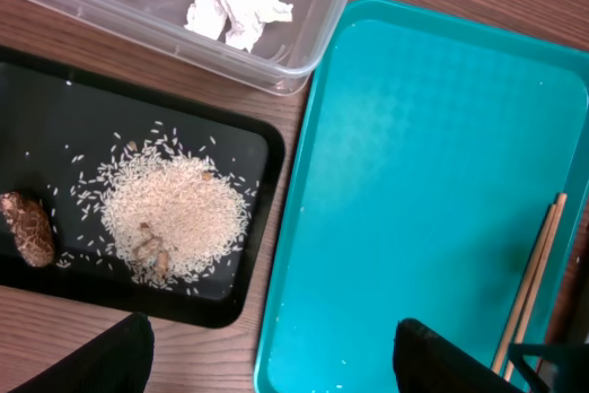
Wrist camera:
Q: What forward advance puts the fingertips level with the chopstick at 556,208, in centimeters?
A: 27.4 centimeters
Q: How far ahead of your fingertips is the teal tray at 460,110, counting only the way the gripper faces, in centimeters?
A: 29.4 centimeters
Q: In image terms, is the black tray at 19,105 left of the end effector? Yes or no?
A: Yes
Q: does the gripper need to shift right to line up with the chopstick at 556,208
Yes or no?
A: Yes
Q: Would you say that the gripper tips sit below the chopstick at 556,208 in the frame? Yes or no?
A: Yes
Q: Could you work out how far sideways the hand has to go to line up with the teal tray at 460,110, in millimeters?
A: 183 millimeters right
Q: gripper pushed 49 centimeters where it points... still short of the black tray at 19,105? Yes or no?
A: No
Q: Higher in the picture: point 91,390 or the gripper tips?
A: The gripper tips
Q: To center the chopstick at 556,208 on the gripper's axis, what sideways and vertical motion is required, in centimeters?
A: 29.8 centimeters right / 10.2 centimeters down
